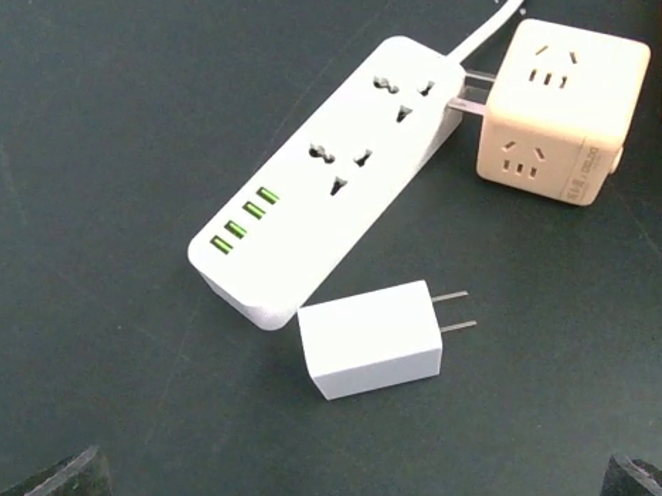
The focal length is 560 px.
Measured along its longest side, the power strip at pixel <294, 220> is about 16.0 cm.
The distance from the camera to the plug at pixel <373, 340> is 20.6 cm.
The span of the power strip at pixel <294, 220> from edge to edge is 5.7 cm.
